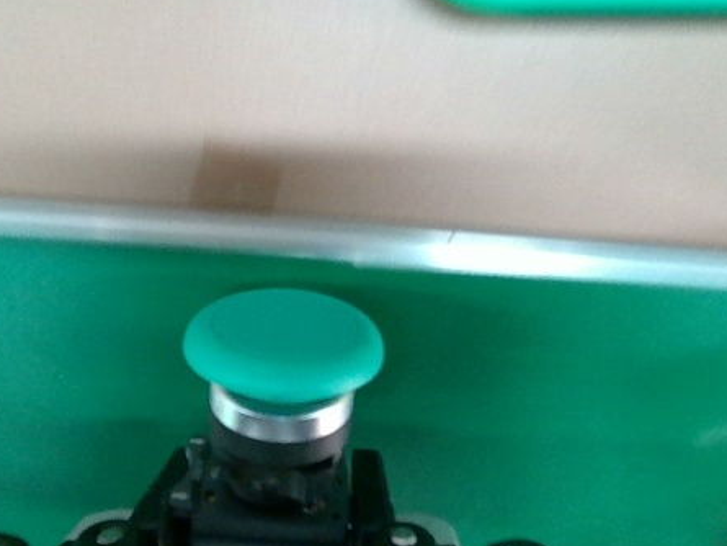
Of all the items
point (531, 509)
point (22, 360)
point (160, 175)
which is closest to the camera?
point (22, 360)

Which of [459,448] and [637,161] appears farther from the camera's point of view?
[637,161]

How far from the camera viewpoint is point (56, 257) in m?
0.157

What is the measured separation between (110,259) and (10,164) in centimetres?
8.6

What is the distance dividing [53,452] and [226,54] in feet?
0.436

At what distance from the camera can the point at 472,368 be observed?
0.174 m

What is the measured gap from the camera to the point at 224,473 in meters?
0.120

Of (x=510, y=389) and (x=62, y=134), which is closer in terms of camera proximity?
(x=510, y=389)

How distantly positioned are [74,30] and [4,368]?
111mm

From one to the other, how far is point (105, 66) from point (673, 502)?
0.223 m

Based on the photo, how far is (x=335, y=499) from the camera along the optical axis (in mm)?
124

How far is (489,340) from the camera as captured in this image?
172 mm

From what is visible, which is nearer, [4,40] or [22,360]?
[22,360]

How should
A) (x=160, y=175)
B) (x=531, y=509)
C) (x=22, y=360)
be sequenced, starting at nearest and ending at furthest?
(x=22, y=360) < (x=531, y=509) < (x=160, y=175)

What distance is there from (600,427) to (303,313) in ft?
0.323

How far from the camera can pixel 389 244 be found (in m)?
0.159

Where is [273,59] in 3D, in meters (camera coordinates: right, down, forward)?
(-0.029, -0.070, 0.203)

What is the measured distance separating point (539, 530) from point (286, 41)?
17.0 cm

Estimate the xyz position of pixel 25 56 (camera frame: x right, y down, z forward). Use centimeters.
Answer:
(-11.3, -7.2, 20.1)

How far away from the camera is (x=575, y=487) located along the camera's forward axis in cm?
18.8

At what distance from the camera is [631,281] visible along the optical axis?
0.167 metres

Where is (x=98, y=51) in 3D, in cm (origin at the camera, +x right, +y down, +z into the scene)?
(-8.8, -7.3, 20.1)

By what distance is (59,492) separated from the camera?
179 mm
